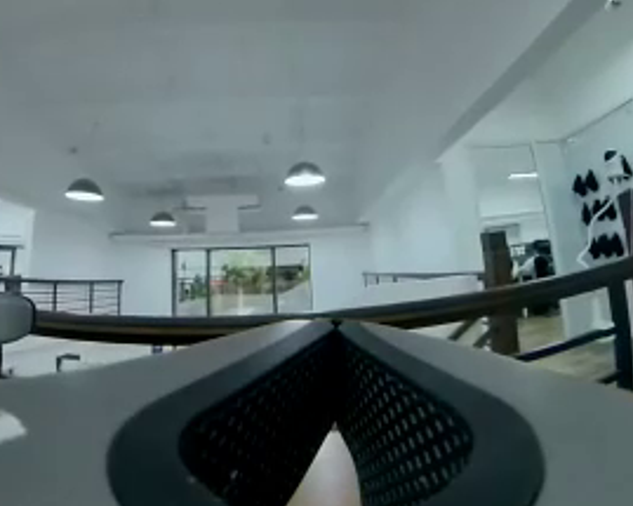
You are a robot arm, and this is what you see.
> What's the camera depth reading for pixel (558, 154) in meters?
3.75
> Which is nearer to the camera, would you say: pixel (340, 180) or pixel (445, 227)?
pixel (445, 227)
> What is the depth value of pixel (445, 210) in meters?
3.71
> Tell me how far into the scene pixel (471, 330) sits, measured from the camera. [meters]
2.60
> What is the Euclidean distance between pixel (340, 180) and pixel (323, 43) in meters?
3.65
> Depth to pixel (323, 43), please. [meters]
3.37
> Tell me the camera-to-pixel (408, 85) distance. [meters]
3.40
